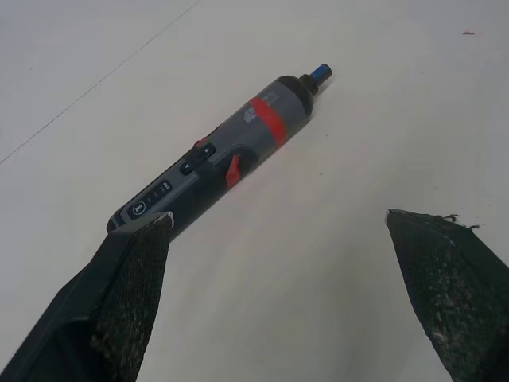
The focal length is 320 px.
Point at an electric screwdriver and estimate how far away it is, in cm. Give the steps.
Pixel: (223, 157)
Edges: (207, 136), (242, 177)
Apparent size = sqrt((242 - 207)^2 + (177 - 136)^2) = 54 px
Actual size ≈ 3.4 cm
Distance = focal length * actual size / apparent size = 320 * 3.4 / 54 = 20.1 cm
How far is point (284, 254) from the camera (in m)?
0.175
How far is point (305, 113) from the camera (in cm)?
20.2
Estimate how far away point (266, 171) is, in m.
0.204
